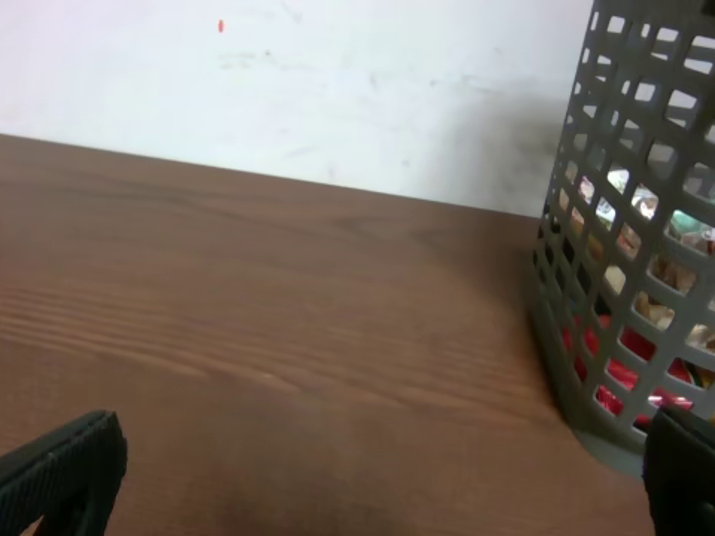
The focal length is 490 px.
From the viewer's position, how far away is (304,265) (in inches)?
17.62

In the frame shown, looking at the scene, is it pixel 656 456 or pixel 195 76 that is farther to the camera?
pixel 195 76

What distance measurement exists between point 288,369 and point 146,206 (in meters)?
0.277

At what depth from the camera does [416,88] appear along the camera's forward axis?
21.65 inches

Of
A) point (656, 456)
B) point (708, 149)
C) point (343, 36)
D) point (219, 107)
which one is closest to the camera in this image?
point (656, 456)

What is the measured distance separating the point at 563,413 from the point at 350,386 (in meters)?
0.149

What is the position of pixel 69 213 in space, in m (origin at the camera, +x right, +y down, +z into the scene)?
(-0.284, -0.053, 0.470)

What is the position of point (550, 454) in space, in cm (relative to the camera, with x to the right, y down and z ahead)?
(12.1, 11.8, 30.3)

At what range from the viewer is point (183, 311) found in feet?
1.212

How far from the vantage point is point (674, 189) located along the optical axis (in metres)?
0.218

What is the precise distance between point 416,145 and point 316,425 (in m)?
0.387

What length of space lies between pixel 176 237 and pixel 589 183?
0.356 m

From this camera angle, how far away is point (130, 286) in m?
0.387

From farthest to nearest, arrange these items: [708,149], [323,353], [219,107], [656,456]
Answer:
[219,107]
[323,353]
[708,149]
[656,456]

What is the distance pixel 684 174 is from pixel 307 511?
242mm

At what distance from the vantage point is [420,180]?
0.605 m

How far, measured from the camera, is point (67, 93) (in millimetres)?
584

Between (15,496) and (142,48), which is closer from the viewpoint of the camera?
(15,496)

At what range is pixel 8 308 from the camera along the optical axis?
34.5cm

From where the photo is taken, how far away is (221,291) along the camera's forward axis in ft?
1.311

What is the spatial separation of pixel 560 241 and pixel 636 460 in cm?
15.1

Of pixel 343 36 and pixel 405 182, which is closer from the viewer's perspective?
pixel 343 36

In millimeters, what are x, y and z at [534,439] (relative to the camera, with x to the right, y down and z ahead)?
(114, 111, 312)
